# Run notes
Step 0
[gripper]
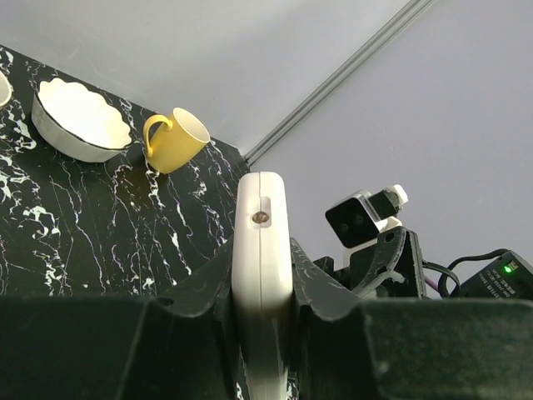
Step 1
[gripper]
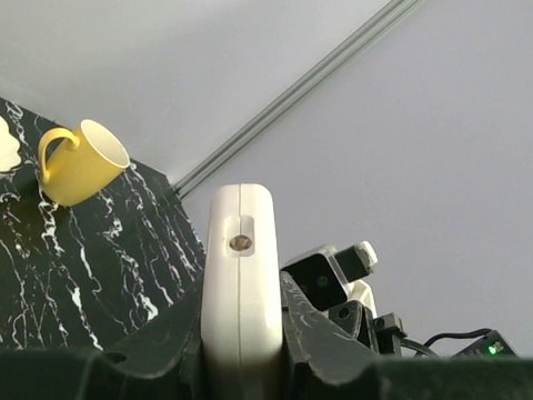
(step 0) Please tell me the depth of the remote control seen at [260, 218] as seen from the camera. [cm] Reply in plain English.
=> Depth: 9.9cm.
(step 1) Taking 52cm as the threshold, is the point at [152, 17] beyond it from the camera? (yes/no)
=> Yes.
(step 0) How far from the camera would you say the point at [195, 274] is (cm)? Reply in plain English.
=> It's roughly 9.8cm from the lens.
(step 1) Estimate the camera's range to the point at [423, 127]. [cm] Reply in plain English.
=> About 83.8cm.
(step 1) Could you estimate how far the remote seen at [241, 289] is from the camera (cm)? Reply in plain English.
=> I'd estimate 9.1cm.
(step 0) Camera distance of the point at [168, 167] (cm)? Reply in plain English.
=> It's roughly 58.8cm from the lens.
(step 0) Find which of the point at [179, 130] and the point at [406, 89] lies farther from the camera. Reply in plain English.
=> The point at [406, 89] is the farther one.
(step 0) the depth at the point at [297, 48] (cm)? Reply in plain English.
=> I'd say 76.8cm.
